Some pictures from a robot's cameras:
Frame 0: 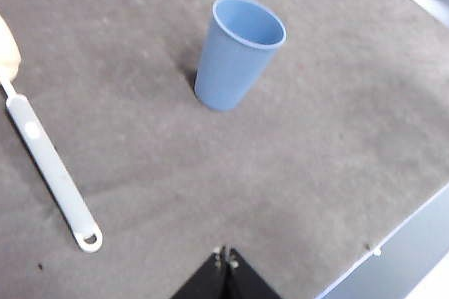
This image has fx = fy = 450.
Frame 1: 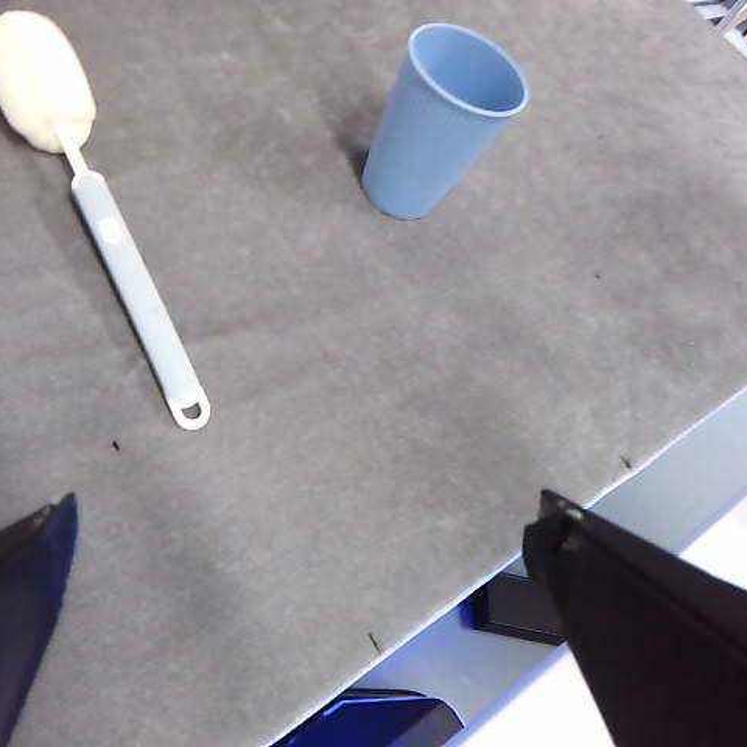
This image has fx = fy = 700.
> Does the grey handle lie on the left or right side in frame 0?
left
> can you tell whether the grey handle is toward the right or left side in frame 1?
left
